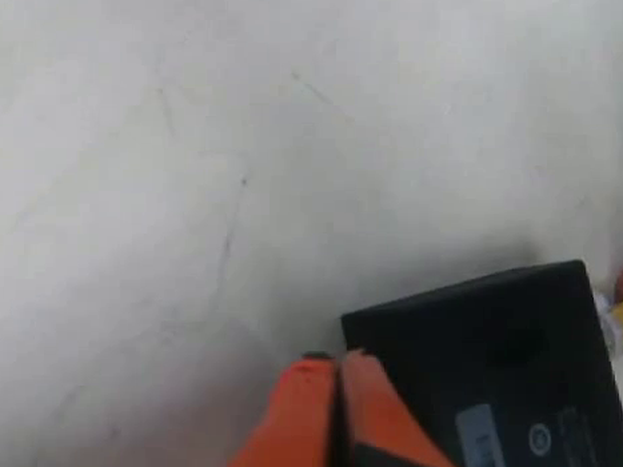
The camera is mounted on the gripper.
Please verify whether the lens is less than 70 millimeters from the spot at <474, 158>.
No.
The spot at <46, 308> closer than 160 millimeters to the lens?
Yes.
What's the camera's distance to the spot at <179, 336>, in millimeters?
Around 128 millimeters.
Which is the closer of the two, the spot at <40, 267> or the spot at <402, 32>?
The spot at <40, 267>.
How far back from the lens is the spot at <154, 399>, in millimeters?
Around 124 millimeters.
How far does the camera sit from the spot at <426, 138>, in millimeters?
Around 165 millimeters.
